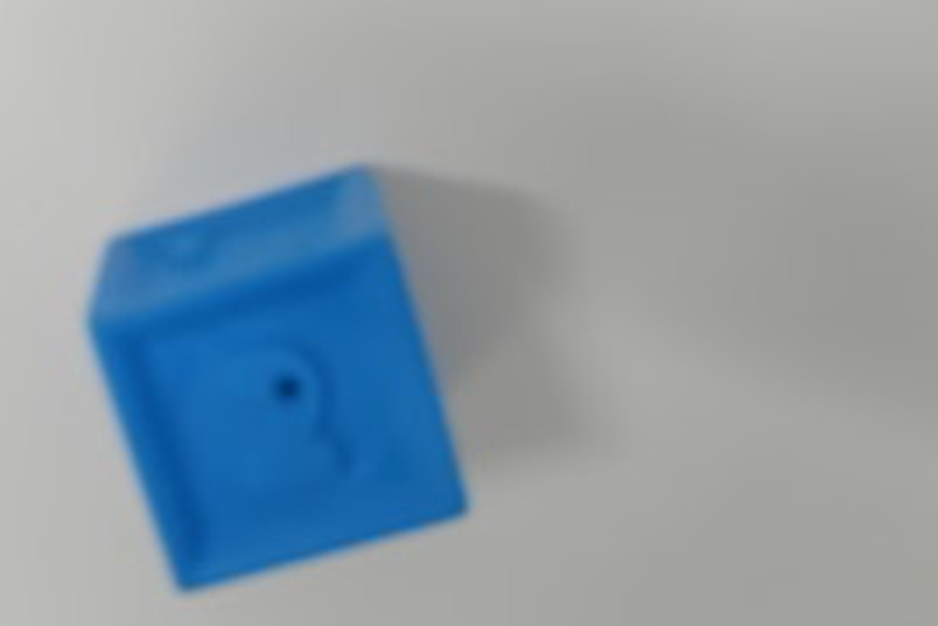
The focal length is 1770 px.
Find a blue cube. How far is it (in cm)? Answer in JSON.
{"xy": [260, 344], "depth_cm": 30.2}
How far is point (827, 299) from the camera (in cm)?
34.6
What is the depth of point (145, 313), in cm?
30.0
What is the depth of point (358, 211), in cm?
31.3
